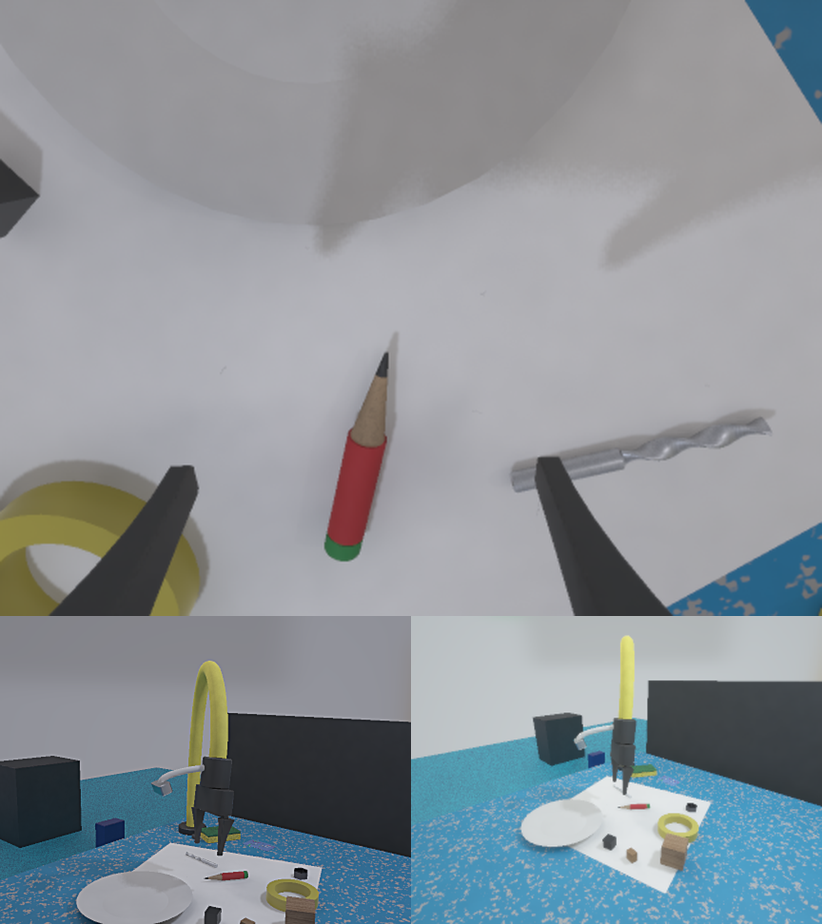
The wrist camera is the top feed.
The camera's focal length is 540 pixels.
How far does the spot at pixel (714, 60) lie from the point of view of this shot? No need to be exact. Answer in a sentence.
Its depth is about 19 cm.
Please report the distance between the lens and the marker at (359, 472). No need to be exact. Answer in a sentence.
It's 24 cm away.
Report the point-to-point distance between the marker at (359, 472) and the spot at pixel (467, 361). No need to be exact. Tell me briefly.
Looks like 7 cm.
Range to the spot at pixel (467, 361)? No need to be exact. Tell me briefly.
24 cm or so.
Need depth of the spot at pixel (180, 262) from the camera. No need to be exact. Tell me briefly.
Looks like 23 cm.
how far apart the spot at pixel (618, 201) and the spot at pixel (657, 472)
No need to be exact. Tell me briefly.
Roughly 13 cm.
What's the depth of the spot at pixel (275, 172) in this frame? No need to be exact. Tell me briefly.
Looks like 20 cm.
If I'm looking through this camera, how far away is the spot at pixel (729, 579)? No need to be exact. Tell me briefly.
About 27 cm from the camera.
